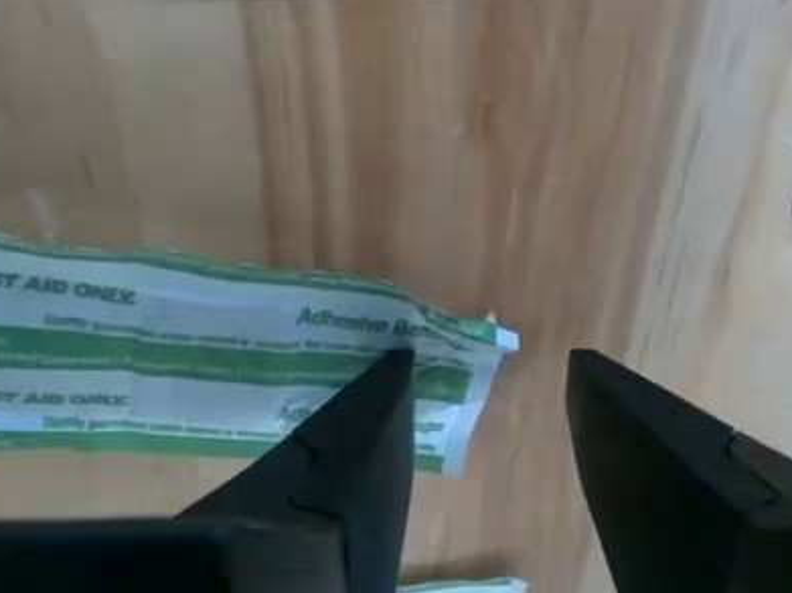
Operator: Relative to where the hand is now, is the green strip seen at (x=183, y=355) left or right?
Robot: Left.
